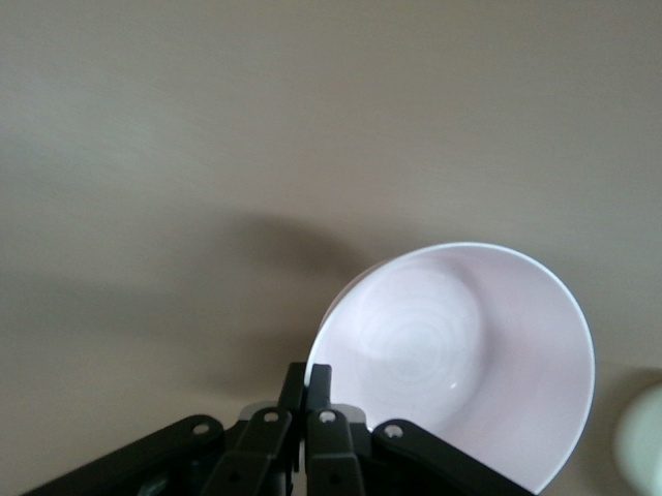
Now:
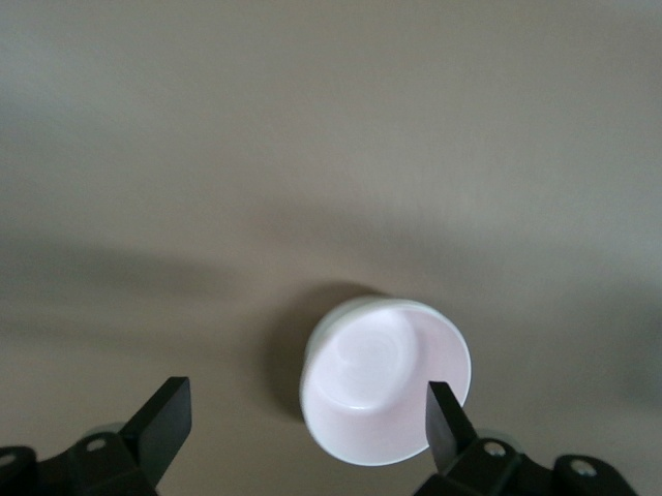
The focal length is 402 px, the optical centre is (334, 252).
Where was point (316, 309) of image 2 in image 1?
[627, 398]
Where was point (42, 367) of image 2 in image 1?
hidden
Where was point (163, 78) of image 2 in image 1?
[527, 212]
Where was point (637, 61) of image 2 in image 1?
out of view
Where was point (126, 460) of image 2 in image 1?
on the gripper
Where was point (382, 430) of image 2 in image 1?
out of view
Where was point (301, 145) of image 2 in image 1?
[624, 257]
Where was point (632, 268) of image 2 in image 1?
out of view
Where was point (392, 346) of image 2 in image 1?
out of view
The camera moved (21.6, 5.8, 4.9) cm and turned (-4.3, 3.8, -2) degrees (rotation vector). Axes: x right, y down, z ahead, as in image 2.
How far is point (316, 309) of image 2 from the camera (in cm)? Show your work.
Match in image 1: (627, 398)
Lens distortion: small
With the camera's turn undone = (627, 398) rotated by (4.3, -3.8, 2) degrees = (577, 368)
Parallax in x = 577 − 316 = 261 px
Pixels from centre = 577 − 334 = 243 px
Depth = (focal length × move right − pixels from centre × move ahead) ÷ parallax = (402 × 21.6 − 243 × 4.9) ÷ 261 = (8683.2 − 1190.7) ÷ 261 = 7492.5 ÷ 261 = 28.7 cm
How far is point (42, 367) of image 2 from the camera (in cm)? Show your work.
Match in image 1: hidden, so can't triangulate
Estimated depth ≈ 24.9 cm
